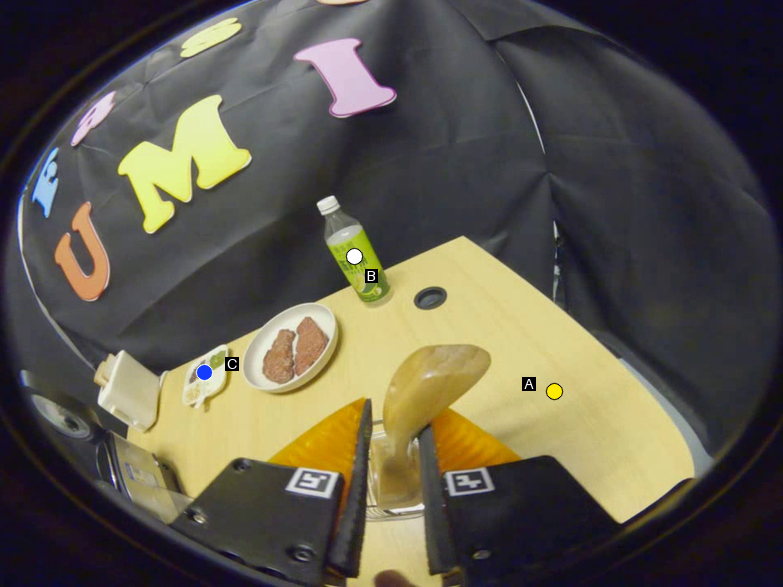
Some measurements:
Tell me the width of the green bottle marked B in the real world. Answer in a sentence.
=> I'd estimate 2.4 inches.
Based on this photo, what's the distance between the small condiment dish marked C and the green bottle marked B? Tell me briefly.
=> About 17.7 inches.
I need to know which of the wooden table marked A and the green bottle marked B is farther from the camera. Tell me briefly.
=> the green bottle
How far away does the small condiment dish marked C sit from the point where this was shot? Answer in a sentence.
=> It's 18.2 inches away.
